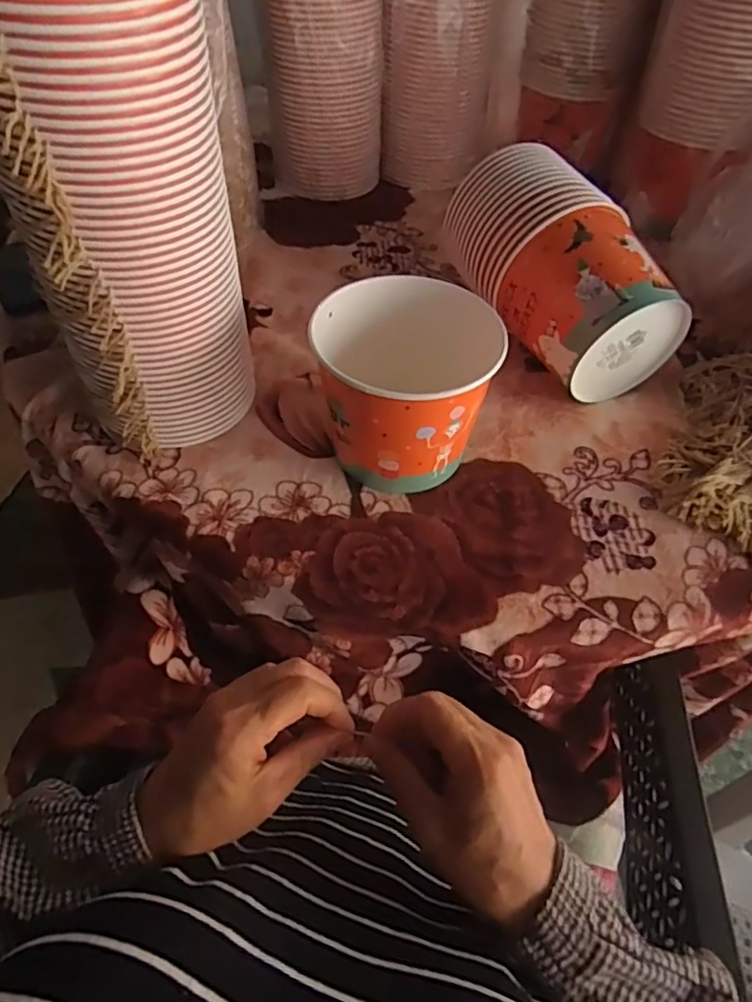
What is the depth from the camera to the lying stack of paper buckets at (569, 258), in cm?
64.9
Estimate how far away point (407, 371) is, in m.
0.487
